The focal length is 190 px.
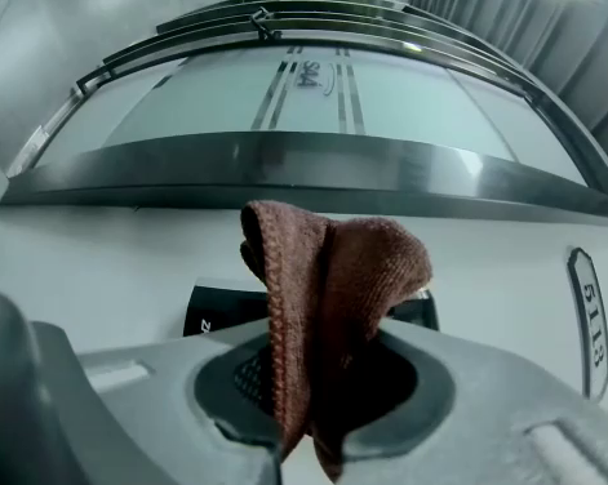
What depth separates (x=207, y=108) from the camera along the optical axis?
0.372 meters

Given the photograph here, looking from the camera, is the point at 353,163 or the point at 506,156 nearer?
the point at 353,163

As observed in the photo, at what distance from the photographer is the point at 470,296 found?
0.151m

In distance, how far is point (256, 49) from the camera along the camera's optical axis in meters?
0.545

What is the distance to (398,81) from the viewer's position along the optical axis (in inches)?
16.37

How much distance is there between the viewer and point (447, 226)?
18.1cm

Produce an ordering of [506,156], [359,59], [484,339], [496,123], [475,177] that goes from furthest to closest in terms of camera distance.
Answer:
[359,59], [496,123], [506,156], [475,177], [484,339]

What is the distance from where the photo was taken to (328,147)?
0.180 m

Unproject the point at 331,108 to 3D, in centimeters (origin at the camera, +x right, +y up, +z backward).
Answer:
(5.2, 28.2, -35.0)

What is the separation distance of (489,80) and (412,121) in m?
0.851

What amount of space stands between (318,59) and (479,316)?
76.9 cm

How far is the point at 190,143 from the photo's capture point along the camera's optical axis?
0.192m

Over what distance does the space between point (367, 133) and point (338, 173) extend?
0.720 ft

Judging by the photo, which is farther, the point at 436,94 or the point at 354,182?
the point at 436,94

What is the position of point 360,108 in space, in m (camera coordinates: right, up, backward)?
(0.119, 0.289, -0.350)

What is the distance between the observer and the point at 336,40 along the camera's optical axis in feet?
1.736

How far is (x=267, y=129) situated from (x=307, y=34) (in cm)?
65.7
